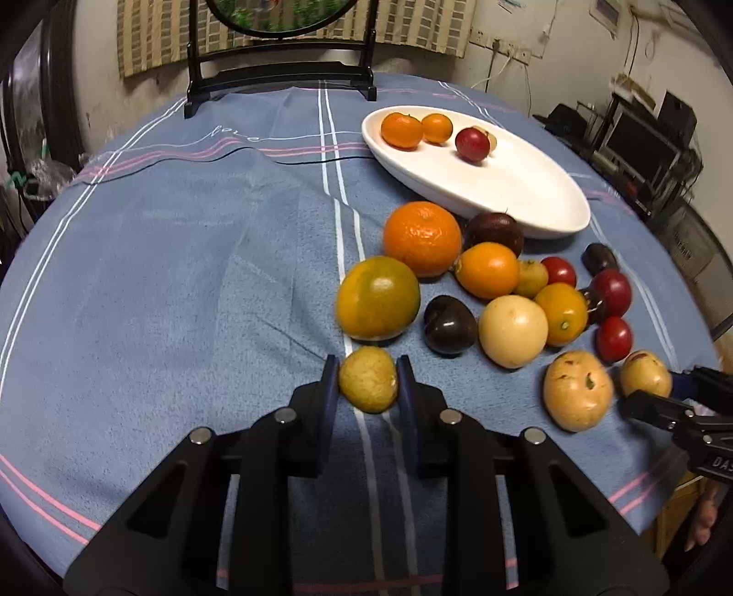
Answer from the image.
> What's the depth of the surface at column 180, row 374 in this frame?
about 4.4 inches
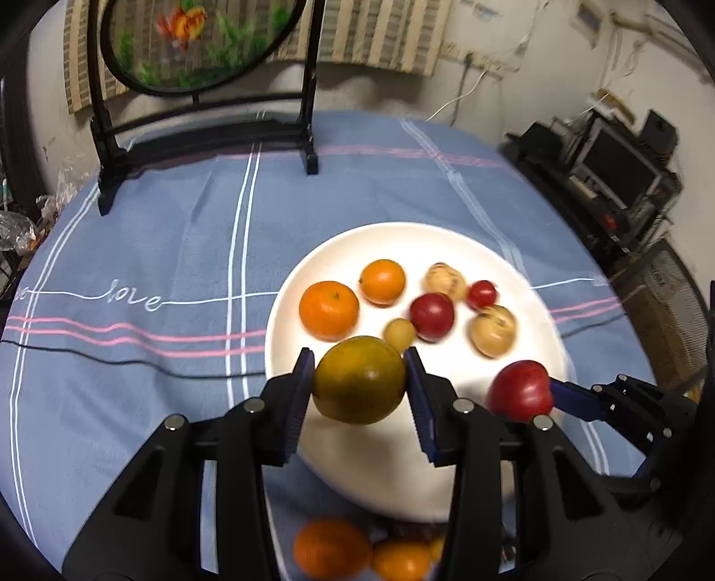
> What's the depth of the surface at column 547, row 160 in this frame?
about 34.5 inches
